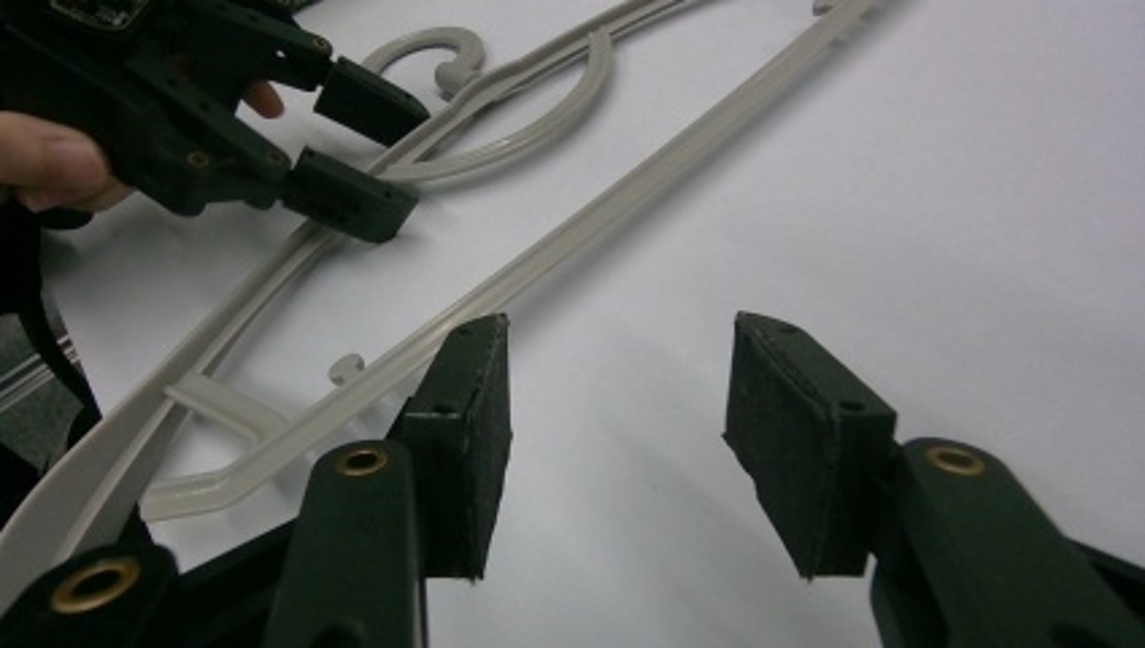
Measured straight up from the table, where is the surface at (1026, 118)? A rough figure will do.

0 millimetres

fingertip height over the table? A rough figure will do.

46 millimetres

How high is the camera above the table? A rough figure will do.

140 millimetres

